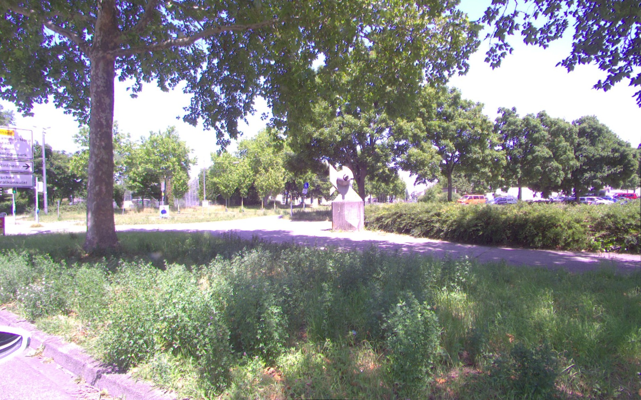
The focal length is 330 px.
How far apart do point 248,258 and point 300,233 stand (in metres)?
9.16

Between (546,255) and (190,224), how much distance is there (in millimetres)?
20646

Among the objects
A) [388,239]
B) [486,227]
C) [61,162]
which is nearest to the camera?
[486,227]

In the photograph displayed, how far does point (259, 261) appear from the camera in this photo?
7.08m

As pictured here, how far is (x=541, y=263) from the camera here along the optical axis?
762cm

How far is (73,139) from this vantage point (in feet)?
151

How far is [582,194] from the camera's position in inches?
1400

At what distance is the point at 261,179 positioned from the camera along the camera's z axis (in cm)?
5503

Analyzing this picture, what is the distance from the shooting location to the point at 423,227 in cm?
1292

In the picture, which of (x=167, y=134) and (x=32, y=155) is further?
(x=167, y=134)

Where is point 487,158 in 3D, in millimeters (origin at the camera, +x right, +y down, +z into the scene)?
(13562, -3719, 26621)

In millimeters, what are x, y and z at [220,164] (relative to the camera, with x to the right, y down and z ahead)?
(-19494, -7785, 63893)

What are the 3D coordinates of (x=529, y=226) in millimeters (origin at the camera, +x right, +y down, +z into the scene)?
(6178, 582, 9704)

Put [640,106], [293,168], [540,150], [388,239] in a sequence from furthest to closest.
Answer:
[540,150] > [293,168] > [388,239] > [640,106]

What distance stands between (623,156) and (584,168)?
311 centimetres

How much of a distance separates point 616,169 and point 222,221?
3694 centimetres

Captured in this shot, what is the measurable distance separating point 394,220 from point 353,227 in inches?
78.1

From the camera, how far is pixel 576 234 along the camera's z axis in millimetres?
9108

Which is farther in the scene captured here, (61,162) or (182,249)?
(61,162)

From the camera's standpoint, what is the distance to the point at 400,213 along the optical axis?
46.7 feet

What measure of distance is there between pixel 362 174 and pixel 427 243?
15.4 m

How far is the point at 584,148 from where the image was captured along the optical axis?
32.5 metres

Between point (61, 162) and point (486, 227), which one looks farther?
point (61, 162)
